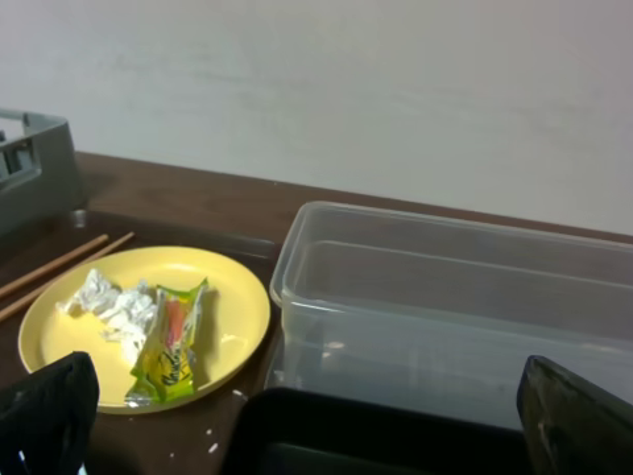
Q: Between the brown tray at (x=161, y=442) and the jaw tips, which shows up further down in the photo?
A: The brown tray at (x=161, y=442) is further down in the photo.
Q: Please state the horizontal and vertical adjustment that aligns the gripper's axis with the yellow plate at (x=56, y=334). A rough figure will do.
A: In the tool frame, pointing the fingers straight at the yellow plate at (x=56, y=334) calls for a shift of 8in left and 5in down.
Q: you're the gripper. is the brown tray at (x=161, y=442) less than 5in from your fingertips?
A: No.
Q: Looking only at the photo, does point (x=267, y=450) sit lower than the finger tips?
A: Yes.
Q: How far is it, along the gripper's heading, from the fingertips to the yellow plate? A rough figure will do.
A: To be level with the yellow plate, the gripper must still advance 8in.
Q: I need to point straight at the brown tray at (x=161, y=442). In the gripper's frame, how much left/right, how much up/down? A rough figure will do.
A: In gripper coordinates, pointing the fingers straight at the brown tray at (x=161, y=442) calls for a shift of 3in left and 6in down.
